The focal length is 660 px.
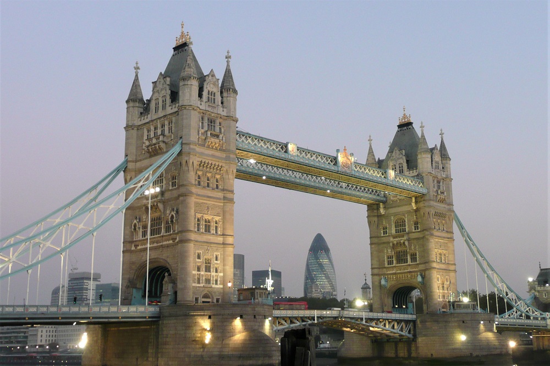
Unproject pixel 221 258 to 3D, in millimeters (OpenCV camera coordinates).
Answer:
(-5480, 7673, 67562)

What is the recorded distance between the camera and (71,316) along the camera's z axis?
54.6 m

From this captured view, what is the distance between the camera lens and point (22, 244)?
54.4m

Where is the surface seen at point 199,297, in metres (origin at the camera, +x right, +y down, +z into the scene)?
(-7.33, 11.20, 64.56)

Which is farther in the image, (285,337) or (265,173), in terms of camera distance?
(265,173)

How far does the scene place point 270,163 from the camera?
254 ft

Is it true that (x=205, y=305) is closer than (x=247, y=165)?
Yes

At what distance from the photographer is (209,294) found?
65.6 metres

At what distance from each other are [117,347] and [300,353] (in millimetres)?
45369

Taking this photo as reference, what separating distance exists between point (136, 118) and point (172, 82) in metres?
5.67

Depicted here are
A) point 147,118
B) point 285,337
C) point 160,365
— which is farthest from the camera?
point 147,118

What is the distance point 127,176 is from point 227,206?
11633 mm

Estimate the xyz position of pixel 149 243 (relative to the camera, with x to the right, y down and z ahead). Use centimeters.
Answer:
(-1304, 633, 6888)

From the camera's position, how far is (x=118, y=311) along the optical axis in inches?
2276

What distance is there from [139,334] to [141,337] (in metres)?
0.49

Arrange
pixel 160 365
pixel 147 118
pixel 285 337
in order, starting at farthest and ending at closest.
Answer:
pixel 147 118
pixel 160 365
pixel 285 337

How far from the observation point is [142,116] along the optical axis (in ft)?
238

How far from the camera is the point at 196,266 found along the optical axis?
6494cm

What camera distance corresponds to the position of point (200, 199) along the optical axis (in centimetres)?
6669

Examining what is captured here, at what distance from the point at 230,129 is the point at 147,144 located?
898 centimetres

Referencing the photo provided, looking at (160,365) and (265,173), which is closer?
(160,365)

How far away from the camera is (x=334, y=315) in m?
78.8

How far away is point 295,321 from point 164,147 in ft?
80.9
